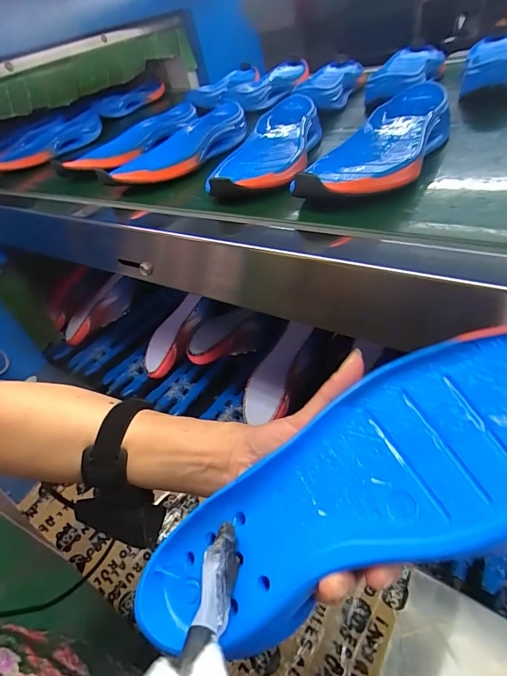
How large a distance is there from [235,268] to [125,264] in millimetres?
190

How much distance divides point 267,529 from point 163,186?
0.44m

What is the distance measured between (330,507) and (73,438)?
19.7 centimetres

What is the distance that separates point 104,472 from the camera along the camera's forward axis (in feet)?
0.96

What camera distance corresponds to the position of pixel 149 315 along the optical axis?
1.02 metres

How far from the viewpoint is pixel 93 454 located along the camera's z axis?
294 mm

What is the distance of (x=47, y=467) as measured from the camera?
30.1 cm

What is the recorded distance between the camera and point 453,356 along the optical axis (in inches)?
8.30

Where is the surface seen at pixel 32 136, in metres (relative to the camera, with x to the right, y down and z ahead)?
(-0.461, -0.420, 0.812)

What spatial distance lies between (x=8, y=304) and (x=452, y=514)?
0.89m

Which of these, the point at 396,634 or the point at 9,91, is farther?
the point at 9,91

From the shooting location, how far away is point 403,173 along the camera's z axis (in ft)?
1.18

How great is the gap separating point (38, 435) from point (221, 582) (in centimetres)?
17.9

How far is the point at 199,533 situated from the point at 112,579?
0.37 m

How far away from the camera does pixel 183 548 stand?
0.25 meters

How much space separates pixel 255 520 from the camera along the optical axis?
239 mm

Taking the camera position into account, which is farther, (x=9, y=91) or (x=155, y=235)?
(x=9, y=91)

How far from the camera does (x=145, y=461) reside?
294mm

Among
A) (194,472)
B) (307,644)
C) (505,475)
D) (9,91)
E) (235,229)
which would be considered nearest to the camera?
(505,475)

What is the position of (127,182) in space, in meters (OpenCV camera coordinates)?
(-0.163, -0.201, 0.503)

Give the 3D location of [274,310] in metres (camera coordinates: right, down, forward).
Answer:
(0.021, -0.027, 0.385)

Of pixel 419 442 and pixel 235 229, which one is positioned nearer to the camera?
pixel 419 442

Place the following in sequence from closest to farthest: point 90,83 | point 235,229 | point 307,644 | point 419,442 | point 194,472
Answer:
point 419,442
point 194,472
point 235,229
point 307,644
point 90,83
